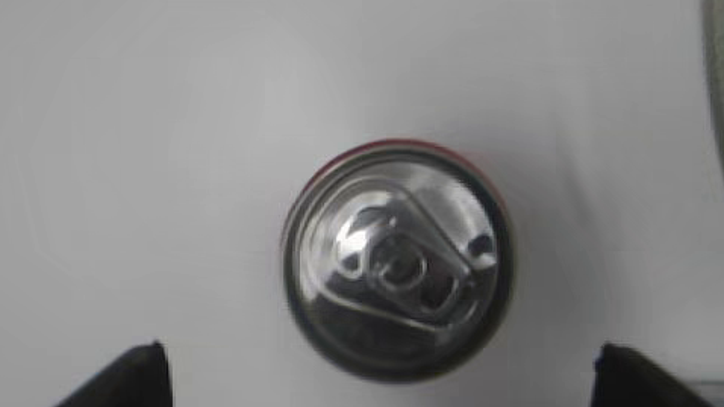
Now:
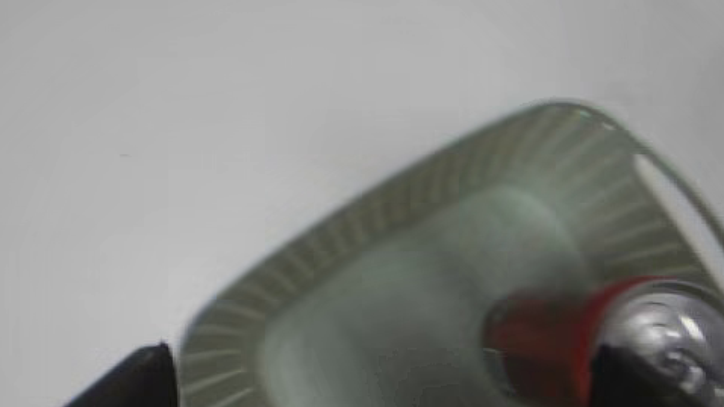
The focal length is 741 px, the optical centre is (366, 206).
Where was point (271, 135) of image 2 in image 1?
out of view
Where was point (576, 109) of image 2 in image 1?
out of view
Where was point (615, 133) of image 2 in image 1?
out of view
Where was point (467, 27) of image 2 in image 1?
out of view
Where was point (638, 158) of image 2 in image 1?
out of view
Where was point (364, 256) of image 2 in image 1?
out of view
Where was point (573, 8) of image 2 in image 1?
out of view
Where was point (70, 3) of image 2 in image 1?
out of view
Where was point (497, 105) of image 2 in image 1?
out of view
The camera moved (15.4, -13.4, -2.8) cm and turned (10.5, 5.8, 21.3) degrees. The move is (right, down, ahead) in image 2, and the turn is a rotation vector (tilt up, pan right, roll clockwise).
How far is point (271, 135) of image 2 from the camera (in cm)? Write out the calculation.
Match in image 1: out of view, so can't triangulate
Depth ≈ 37.3 cm
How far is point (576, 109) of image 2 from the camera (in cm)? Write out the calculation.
Match in image 1: out of view, so can't triangulate
Depth ≈ 38.6 cm
